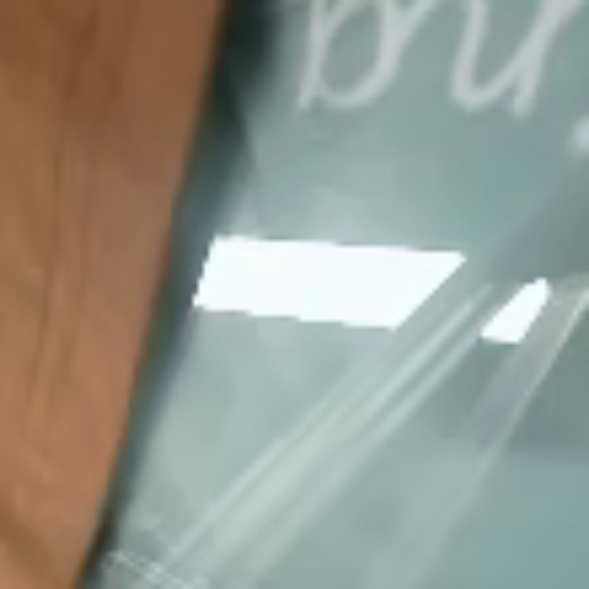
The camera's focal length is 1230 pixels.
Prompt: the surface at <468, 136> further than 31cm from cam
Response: No.

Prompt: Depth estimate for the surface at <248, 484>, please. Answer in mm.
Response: 236mm.

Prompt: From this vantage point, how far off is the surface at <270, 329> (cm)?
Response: 20.6cm.

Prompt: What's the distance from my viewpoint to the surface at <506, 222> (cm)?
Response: 16.4cm.

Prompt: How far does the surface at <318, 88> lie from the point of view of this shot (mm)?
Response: 170mm.

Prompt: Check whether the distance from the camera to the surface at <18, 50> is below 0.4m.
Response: Yes.

